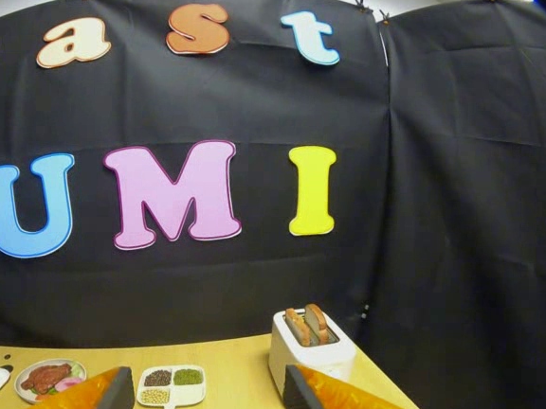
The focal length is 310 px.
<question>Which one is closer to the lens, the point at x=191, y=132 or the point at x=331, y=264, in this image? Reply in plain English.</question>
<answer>Measured from the camera, the closer of the point at x=191, y=132 and the point at x=331, y=264 is the point at x=191, y=132.</answer>
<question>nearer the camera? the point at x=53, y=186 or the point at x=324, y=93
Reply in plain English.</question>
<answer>Of the point at x=53, y=186 and the point at x=324, y=93, nearest the camera position is the point at x=53, y=186.</answer>
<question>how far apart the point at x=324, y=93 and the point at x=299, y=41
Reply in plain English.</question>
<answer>A straight line from the point at x=324, y=93 to the point at x=299, y=41 would be 22 centimeters long.</answer>
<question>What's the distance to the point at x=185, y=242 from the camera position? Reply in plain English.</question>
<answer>The estimated depth of the point at x=185, y=242 from the camera is 82 centimeters.</answer>
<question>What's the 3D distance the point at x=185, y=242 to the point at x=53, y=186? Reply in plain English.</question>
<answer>Between the point at x=185, y=242 and the point at x=53, y=186, the distance is 42 centimeters.</answer>
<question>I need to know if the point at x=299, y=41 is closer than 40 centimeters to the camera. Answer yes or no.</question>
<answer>no</answer>
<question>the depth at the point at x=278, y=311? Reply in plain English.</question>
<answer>The point at x=278, y=311 lies at roughly 92 centimeters from the camera.</answer>
